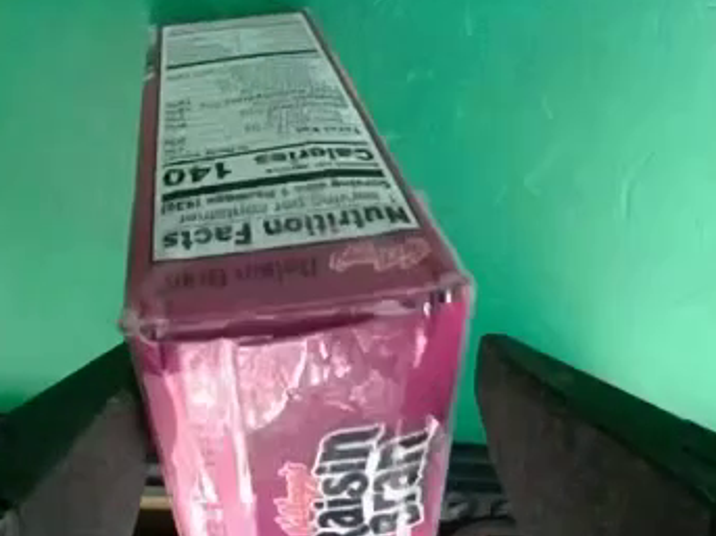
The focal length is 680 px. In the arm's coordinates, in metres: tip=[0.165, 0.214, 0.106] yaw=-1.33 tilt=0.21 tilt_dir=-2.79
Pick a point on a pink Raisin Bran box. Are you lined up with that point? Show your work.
Pink Raisin Bran box: at (284, 303)
Spot straight below the gripper: (335, 372)
Offset right in the image: about -0.008 m
Offset up in the image: about 0.025 m
Image right, in the arm's axes = (cos(yaw), sin(yaw)) = (cos(-1.33), sin(-1.33)) = (0.238, -0.971)
Image up, in the arm's axes = (-sin(yaw), cos(yaw)) = (0.971, 0.238)
Move = offset right * image right + offset up * image up = -0.008 * (0.238, -0.971) + 0.025 * (0.971, 0.238) = (0.022, 0.014) m
Target = tip + move = (0.165, 0.214) + (0.022, 0.014) = (0.187, 0.228) m
Length of the move = sqrt(0.022^2 + 0.014^2) = 0.026 m
Lined up (within 0.02 m)? 0.026 >= 0.02, so no
